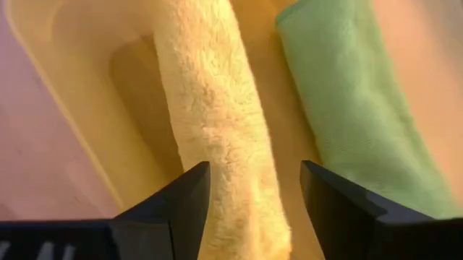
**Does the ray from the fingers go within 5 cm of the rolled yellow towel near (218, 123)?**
yes

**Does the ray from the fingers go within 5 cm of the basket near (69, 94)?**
no

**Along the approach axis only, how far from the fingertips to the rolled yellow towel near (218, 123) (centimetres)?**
Estimated 1.4 cm.

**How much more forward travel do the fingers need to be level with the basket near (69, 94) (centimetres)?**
Around 3.6 cm to go.

